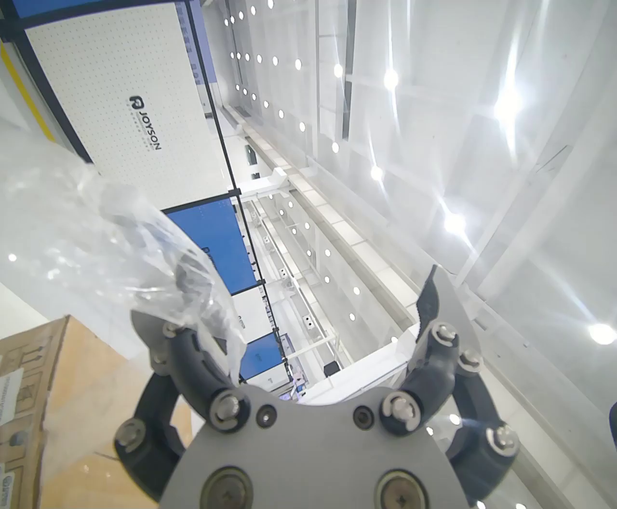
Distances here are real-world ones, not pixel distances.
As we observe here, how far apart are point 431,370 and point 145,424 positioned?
0.291ft

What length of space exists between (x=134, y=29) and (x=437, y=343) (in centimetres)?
225.4

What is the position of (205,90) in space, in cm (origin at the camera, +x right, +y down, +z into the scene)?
(-84.7, -125.7, 170.0)

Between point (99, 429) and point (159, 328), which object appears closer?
point (159, 328)

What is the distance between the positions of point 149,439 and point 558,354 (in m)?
4.686

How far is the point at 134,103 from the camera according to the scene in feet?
5.107

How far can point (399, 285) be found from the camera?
16.112 ft

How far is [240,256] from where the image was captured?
2.848 meters

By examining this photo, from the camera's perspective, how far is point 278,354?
465.7 centimetres

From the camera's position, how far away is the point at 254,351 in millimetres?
4238

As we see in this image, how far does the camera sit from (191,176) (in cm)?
205.0

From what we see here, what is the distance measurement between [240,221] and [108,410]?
109.31 inches

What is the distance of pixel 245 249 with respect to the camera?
2.813 m

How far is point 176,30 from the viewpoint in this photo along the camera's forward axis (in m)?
1.403

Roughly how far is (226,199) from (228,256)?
2.519 ft

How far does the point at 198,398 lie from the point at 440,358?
0.245ft

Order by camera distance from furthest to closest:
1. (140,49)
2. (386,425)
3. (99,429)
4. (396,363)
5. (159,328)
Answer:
(396,363), (140,49), (99,429), (159,328), (386,425)

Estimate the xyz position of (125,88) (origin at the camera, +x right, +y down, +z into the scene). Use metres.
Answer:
(-1.320, -1.154, 1.484)

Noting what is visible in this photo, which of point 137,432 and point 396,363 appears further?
point 396,363

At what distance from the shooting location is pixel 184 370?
6.7cm

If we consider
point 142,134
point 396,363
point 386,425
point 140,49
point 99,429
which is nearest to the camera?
point 386,425

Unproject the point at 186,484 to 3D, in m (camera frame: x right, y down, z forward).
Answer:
(-0.028, 0.050, 0.046)

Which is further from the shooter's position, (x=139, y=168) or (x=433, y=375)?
(x=139, y=168)
